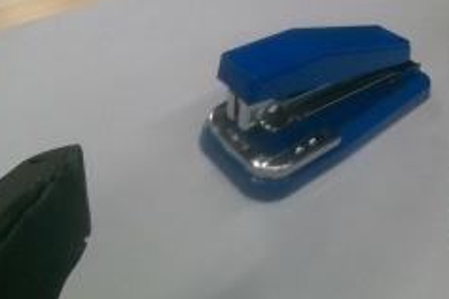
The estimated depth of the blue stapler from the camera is 185mm.
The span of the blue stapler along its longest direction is 117mm.
